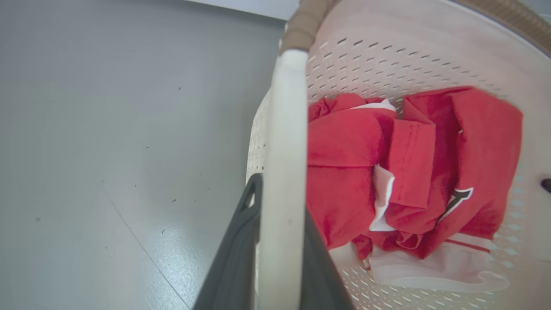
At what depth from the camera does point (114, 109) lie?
0.706ft

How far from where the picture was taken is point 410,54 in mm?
156

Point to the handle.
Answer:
(301, 30)

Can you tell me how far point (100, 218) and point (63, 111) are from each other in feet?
0.373

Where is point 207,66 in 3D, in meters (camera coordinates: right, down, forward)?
(-0.078, -0.098, 0.244)

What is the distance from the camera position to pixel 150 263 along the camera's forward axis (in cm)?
19.9

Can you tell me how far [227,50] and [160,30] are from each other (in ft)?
0.254

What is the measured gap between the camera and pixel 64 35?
209mm

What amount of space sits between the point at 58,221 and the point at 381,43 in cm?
31.4

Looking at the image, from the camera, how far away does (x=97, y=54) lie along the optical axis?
21.6 centimetres

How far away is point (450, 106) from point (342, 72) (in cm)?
10.5

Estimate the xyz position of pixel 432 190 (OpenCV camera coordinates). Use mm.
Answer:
(141, 35, 180)

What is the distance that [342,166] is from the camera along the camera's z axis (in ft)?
0.505

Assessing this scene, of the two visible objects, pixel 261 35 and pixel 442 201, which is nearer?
pixel 442 201

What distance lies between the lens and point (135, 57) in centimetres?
22.6

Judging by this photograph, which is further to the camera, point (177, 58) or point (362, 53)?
point (177, 58)

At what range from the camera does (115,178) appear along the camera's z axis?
0.208 meters
